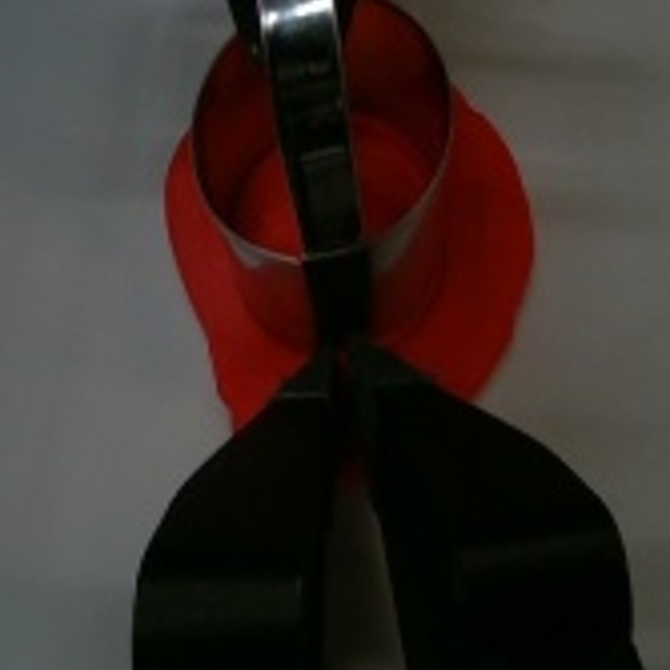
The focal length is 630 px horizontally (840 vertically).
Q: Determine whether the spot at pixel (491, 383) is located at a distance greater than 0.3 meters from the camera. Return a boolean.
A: False
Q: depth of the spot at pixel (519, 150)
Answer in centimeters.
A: Approx. 17.3 centimeters.
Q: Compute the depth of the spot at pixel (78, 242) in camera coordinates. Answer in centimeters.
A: Approx. 16.5 centimeters.
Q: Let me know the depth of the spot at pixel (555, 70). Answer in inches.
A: Approx. 7.1 inches.
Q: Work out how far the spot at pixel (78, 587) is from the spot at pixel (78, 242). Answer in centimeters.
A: Approx. 6.6 centimeters.
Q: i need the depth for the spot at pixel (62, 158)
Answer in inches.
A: Approx. 6.8 inches.
